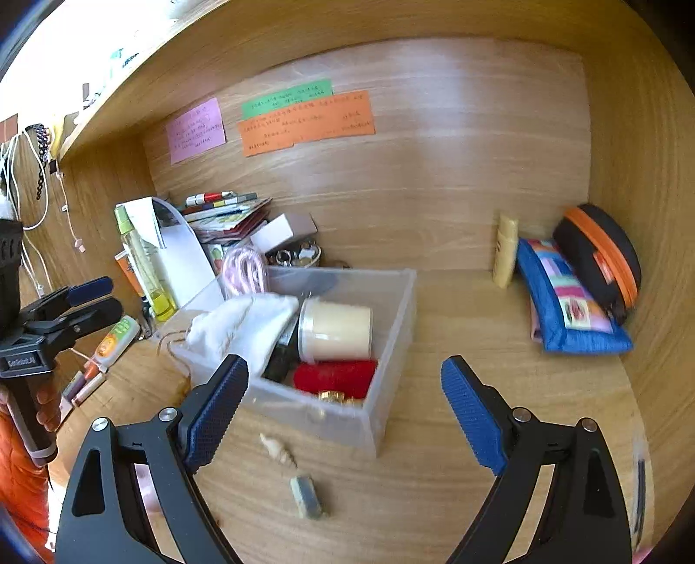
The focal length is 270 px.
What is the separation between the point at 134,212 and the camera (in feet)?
0.964

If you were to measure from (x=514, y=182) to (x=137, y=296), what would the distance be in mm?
674

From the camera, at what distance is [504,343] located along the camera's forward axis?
9.98 inches

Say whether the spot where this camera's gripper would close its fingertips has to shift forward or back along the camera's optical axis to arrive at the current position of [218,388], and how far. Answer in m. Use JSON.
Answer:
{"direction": "back", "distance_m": 0.047}

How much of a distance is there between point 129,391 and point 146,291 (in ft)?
0.579

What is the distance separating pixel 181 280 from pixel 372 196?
1.095 feet

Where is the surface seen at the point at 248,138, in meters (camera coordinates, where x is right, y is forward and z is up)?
(-0.147, 0.354, 0.235)

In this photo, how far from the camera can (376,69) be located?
0.254m

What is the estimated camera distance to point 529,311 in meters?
0.282

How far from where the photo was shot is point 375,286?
28.4cm

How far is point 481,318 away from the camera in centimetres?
29.3

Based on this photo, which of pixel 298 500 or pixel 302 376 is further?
pixel 302 376

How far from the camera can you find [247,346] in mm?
244

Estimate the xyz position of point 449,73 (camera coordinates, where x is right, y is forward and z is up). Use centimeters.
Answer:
(13.2, 23.3, 26.6)

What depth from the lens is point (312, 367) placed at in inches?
9.52

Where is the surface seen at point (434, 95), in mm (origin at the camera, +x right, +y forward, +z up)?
(115, 258, 242)

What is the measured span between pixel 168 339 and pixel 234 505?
19.6cm

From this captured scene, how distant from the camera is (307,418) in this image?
7.50 inches

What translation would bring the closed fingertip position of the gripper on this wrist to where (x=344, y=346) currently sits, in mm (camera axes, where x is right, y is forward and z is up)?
(0, 113, -16)

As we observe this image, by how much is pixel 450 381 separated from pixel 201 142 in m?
0.494

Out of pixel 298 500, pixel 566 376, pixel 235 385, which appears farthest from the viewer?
pixel 566 376

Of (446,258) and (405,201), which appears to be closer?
(405,201)

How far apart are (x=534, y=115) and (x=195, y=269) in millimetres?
527

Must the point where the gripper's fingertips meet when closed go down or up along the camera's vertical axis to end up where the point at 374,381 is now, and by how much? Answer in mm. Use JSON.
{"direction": "down", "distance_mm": 23}

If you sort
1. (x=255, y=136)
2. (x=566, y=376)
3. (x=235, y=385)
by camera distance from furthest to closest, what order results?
(x=255, y=136) → (x=566, y=376) → (x=235, y=385)

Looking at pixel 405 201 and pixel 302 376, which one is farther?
pixel 405 201

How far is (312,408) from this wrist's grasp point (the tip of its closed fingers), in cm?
5.6
